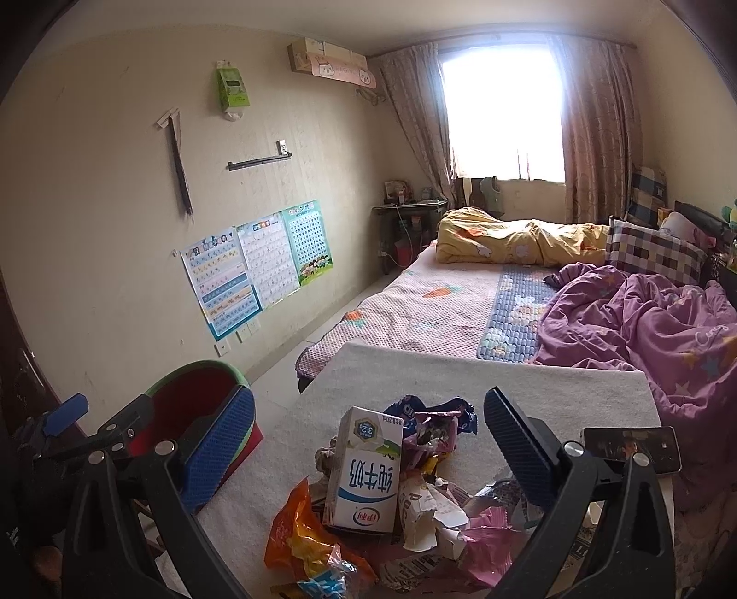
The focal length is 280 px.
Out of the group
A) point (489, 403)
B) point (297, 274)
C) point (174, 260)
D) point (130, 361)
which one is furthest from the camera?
point (297, 274)

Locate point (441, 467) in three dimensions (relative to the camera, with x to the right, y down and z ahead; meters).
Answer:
(0.081, 0.174, 0.271)

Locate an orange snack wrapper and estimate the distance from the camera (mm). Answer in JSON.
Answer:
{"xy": [300, 531], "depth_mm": 161}

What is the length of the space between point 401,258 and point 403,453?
9.180 feet

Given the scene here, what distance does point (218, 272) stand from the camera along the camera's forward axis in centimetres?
146.7

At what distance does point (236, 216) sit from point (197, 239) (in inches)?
11.81

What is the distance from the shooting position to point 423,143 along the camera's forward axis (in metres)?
2.453

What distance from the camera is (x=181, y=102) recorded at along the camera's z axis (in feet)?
3.240

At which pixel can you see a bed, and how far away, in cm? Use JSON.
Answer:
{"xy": [438, 296], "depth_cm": 135.9}

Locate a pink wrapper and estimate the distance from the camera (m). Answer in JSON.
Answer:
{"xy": [489, 540], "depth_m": 0.146}

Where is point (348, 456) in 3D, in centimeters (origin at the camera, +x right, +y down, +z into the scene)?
(-1.7, 12.1, 21.2)

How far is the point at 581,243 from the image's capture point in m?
1.292

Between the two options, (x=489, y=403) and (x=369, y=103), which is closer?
(x=489, y=403)

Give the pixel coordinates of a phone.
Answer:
(632,450)

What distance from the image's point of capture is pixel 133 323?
1.052m

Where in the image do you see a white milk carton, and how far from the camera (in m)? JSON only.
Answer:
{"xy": [365, 471], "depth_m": 0.207}

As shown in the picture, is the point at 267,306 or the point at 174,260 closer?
the point at 174,260

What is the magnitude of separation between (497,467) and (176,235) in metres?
1.607

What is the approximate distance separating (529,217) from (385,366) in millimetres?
2642

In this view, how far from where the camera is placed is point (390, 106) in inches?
96.10

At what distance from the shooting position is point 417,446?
0.697ft

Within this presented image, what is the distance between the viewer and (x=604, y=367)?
0.622 meters

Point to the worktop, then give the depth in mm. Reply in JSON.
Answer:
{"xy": [415, 369], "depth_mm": 427}
